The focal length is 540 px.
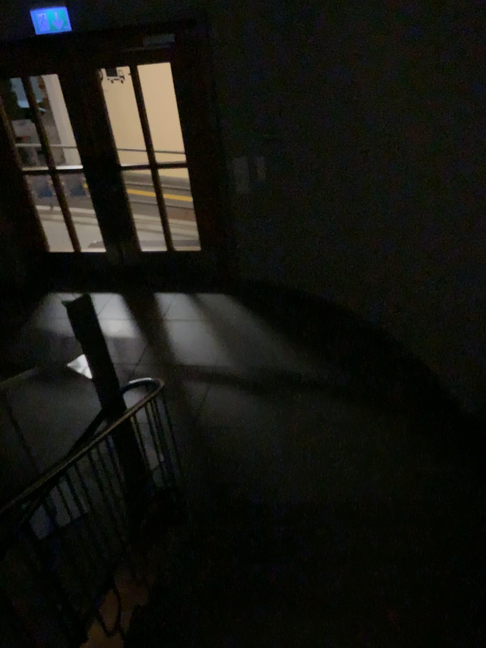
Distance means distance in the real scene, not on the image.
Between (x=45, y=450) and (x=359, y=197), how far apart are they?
2965 mm

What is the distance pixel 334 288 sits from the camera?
488cm

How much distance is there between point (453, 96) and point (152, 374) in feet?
9.47

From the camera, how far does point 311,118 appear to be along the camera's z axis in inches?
165

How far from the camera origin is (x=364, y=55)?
358cm

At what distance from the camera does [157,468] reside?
3484 millimetres

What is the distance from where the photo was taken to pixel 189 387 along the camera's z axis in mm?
4258

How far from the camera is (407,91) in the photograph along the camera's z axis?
3.35m

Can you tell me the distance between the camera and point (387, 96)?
3.52m

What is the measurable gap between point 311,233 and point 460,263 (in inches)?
64.5

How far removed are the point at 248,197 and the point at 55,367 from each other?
7.48ft

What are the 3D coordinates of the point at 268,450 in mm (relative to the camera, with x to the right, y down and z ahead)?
(177, 892, 3635)

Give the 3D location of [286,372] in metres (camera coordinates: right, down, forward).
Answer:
(0.35, 0.43, 4.29)

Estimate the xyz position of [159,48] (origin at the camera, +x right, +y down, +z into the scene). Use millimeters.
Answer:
(-693, -2264, 4582)

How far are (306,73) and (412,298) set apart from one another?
1834mm

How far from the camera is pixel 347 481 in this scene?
3.32m

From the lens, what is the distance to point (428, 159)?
338 centimetres
